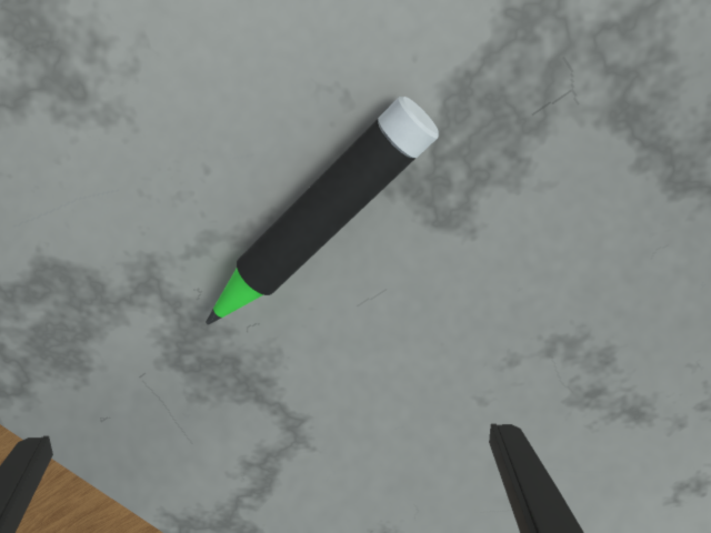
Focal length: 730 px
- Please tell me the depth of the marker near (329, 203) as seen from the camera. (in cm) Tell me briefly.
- Maybe 21.5 cm.
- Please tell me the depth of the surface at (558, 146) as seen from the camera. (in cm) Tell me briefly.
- Maybe 22.4 cm.
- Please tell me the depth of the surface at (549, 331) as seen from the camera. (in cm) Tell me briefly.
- Maybe 26.4 cm.
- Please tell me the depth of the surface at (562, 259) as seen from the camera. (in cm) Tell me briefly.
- Maybe 24.7 cm.
